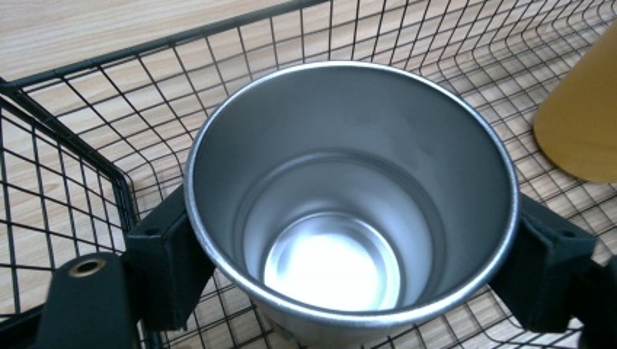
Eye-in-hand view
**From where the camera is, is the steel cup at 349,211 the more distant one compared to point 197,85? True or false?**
False

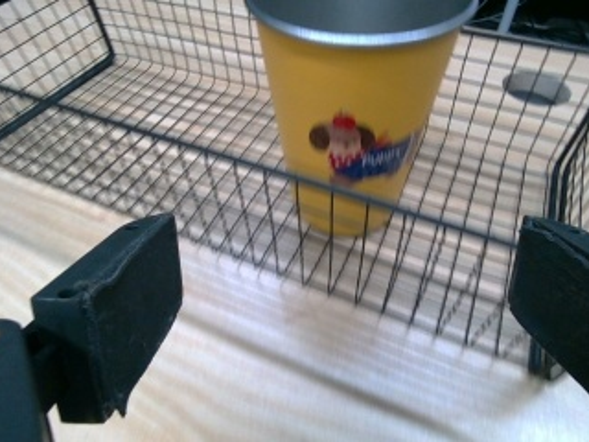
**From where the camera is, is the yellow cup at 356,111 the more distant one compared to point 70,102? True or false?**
False

